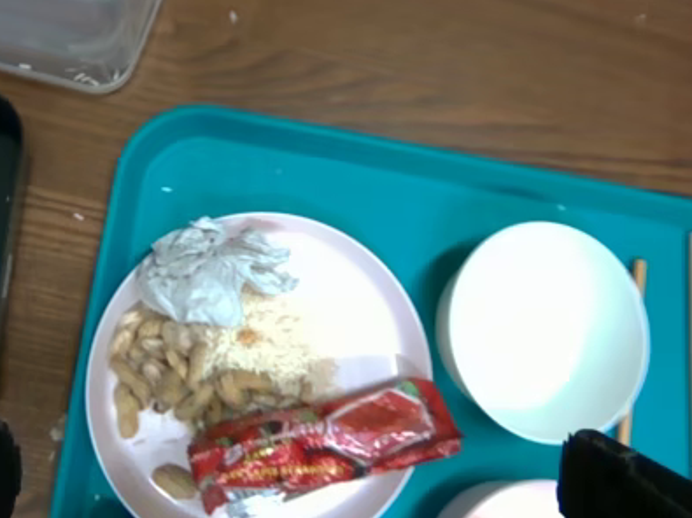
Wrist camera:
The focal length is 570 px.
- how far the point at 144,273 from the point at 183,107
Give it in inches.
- Measured point to point, the point at 144,273 and the point at 183,107 are 3.9 in apart.
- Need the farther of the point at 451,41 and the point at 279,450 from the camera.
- Seen from the camera, of the point at 451,41 and the point at 279,450 the further one is the point at 451,41.
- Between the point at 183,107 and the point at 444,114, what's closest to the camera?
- Of the point at 183,107 and the point at 444,114, the camera is closer to the point at 183,107.
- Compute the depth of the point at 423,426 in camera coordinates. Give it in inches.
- The distance from the camera to the point at 423,426 is 12.2 in.
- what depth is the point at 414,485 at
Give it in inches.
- Seen from the camera, the point at 414,485 lies at a depth of 13.3 in.
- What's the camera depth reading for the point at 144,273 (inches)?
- The point at 144,273 has a depth from the camera of 11.6 in.
